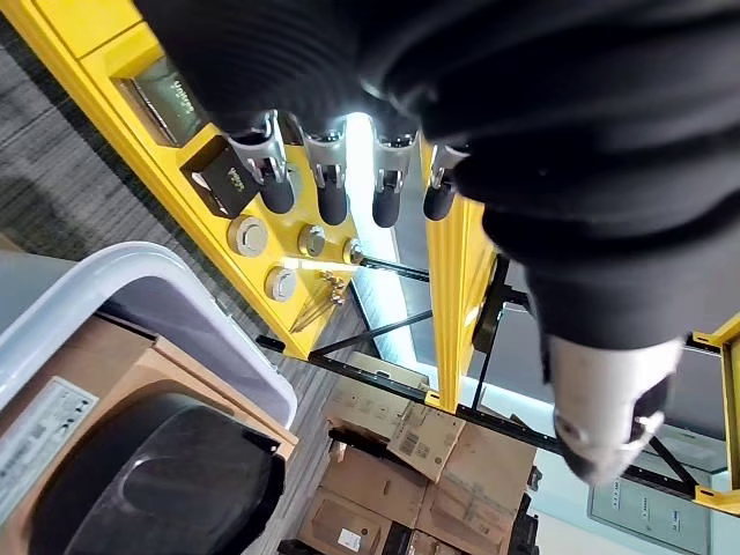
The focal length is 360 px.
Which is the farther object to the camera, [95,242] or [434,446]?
[434,446]

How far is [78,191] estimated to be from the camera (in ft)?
2.112

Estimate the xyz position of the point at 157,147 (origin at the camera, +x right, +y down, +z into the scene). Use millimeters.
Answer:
(-328, -224, 541)

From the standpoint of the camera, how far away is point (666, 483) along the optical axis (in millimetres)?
933

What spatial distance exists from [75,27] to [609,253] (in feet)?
1.988

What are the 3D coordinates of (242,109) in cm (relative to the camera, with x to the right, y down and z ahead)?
(-3.3, -4.6, 8.8)

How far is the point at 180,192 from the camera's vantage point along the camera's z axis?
592 mm

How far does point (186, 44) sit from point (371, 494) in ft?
6.912

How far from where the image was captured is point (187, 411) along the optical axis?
1.017 feet

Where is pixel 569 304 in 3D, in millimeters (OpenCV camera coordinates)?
(45, 2, 84)

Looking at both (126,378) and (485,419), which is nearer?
(126,378)

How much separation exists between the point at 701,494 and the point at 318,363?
1075 millimetres

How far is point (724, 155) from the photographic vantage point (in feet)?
0.187

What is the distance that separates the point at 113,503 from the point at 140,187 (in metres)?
0.663

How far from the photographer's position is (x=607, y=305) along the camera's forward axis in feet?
0.263

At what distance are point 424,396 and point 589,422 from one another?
1.025 metres

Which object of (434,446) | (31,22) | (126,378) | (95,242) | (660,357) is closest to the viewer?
(660,357)

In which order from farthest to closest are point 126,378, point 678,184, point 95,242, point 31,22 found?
point 95,242
point 31,22
point 126,378
point 678,184

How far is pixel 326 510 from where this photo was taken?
1878 millimetres

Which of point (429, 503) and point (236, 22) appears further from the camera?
point (429, 503)

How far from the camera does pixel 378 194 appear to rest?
0.196 meters

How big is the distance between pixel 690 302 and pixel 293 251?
84.8 centimetres

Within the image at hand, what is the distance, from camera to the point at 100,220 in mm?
690
